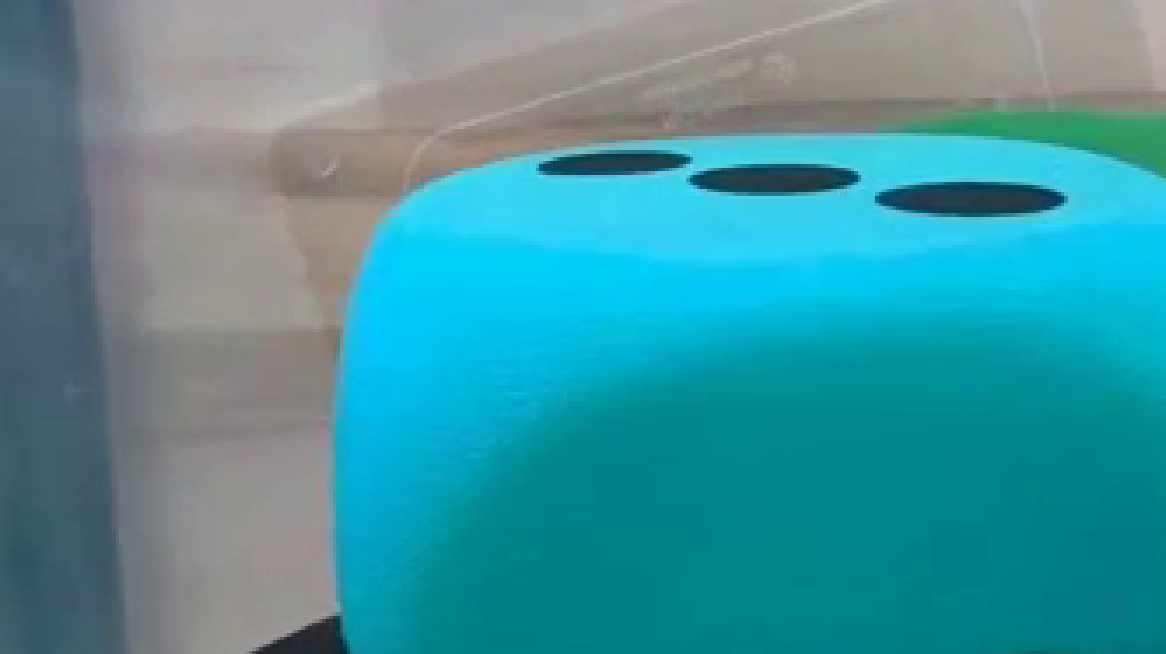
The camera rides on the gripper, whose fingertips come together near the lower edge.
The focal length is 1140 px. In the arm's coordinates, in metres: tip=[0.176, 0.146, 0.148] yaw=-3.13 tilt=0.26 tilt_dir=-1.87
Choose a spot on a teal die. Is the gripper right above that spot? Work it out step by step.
Teal die: pixel (821, 491)
Where the gripper would land: (822, 640)
Offset right in the image ≈ -0.004 m
Offset up in the image ≈ 0.018 m
Image right, in the arm's axes = (cos(yaw), sin(yaw)) = (cos(-3.13), sin(-3.13)) = (-1.000, -0.012)
Image up, in the arm's axes = (-sin(yaw), cos(yaw)) = (0.012, -1.000)
Move = offset right × image right + offset up × image up = -0.004 × (-1.000, -0.012) + 0.018 × (0.012, -1.000) = (0.004, -0.018) m
Target = tip + move = (0.176, 0.146) + (0.004, -0.018) = (0.180, 0.128) m
Length of the move = √(0.004² + (-0.018)²) = 0.018 m
Lined up (within 0.02 m)? 0.018 < 0.02, so yes
